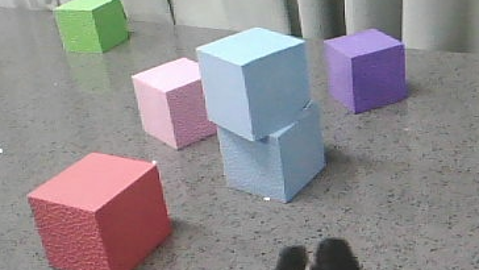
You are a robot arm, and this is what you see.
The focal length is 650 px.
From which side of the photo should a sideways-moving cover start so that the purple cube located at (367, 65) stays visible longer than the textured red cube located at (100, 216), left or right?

Left

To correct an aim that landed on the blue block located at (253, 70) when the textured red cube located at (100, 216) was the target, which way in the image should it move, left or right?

Left

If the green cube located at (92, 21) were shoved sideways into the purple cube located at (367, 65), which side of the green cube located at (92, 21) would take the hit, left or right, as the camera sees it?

Right

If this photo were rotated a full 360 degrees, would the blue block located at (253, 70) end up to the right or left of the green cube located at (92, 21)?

Right

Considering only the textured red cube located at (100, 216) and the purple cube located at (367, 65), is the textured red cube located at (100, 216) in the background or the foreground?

The foreground

